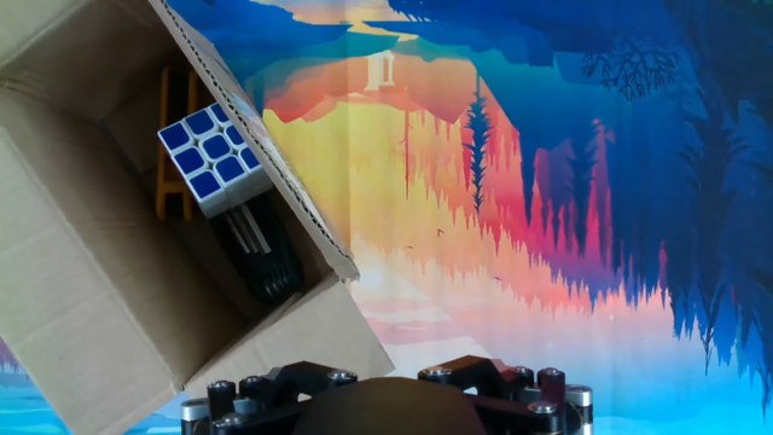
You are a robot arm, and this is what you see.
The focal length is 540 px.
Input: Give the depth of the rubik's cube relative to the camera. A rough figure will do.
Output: about 363mm
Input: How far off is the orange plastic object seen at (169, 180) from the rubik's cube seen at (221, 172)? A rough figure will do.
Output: about 79mm
